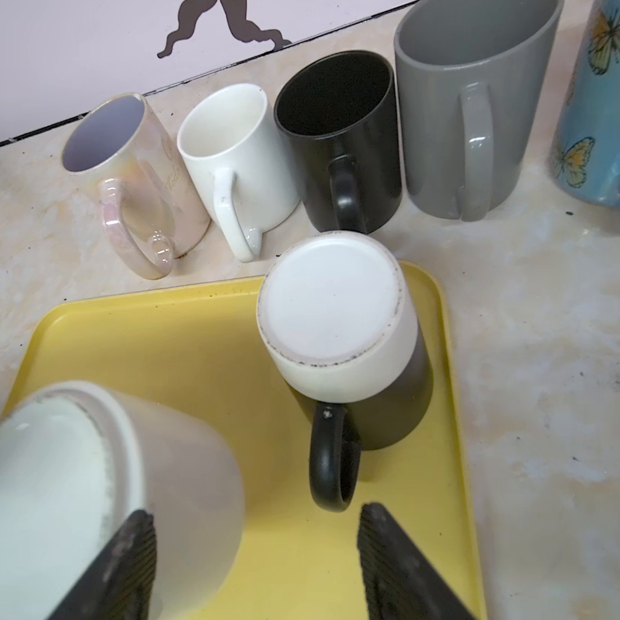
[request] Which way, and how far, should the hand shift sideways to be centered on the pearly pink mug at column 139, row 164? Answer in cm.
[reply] 8.6 cm left
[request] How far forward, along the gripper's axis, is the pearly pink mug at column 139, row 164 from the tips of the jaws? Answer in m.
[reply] 0.250 m
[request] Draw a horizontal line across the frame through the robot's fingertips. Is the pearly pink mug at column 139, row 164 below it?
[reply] no
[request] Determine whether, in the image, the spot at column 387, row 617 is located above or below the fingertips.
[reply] below
